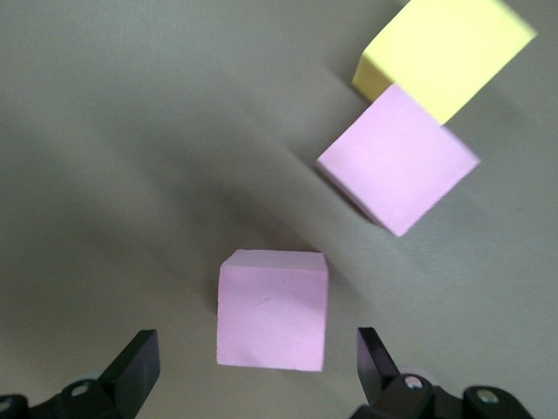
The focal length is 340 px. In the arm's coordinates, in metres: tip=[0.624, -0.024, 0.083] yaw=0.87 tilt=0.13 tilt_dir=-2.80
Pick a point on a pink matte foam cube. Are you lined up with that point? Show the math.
Pink matte foam cube: pixel (272, 290)
Spot straight below the gripper: (267, 311)
Offset right in the image ≈ 0.002 m
Offset up in the image ≈ 0.013 m
Image right, in the arm's axes = (cos(yaw), sin(yaw)) = (cos(0.87), sin(0.87)) = (0.645, 0.764)
Image up, in the arm's axes = (-sin(yaw), cos(yaw)) = (-0.764, 0.645)
Move = offset right * image right + offset up * image up = 0.002 * (0.645, 0.764) + 0.013 * (-0.764, 0.645) = (-0.009, 0.010) m
Goal = tip + move = (0.624, -0.024) + (-0.009, 0.010) = (0.615, -0.014) m
Distance to move = sqrt((-0.009)^2 + 0.010^2) = 0.013 m
Lined up (within 0.02 m)? 0.013 < 0.02, so yes
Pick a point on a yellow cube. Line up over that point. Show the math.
Yellow cube: pixel (442, 48)
Spot straight below the gripper: (267, 311)
Offset right in the image ≈ 0.095 m
Offset up in the image ≈ 0.144 m
Image right, in the arm's axes = (cos(yaw), sin(yaw)) = (cos(0.87), sin(0.87)) = (0.645, 0.764)
Image up, in the arm's axes = (-sin(yaw), cos(yaw)) = (-0.764, 0.645)
Move = offset right * image right + offset up * image up = 0.095 * (0.645, 0.764) + 0.144 * (-0.764, 0.645) = (-0.049, 0.165) m
Goal = tip + move = (0.624, -0.024) + (-0.049, 0.165) = (0.575, 0.141) m
Distance to move = sqrt((-0.049)^2 + 0.165^2) = 0.172 m
Lined up before moving (within 0.02 m)? 0.172 >= 0.02, so no
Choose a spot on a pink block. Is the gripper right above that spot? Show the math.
Pink block: pixel (396, 161)
Spot straight below the gripper: (267, 311)
Offset right in the image ≈ 0.072 m
Offset up in the image ≈ 0.085 m
Image right, in the arm's axes = (cos(yaw), sin(yaw)) = (cos(0.87), sin(0.87)) = (0.645, 0.764)
Image up, in the arm's axes = (-sin(yaw), cos(yaw)) = (-0.764, 0.645)
Move = offset right * image right + offset up * image up = 0.072 * (0.645, 0.764) + 0.085 * (-0.764, 0.645) = (-0.019, 0.110) m
Goal = tip + move = (0.624, -0.024) + (-0.019, 0.110) = (0.605, 0.086) m
Distance to move = sqrt((-0.019)^2 + 0.110^2) = 0.112 m
Lined up (within 0.02 m)? 0.112 >= 0.02, so no
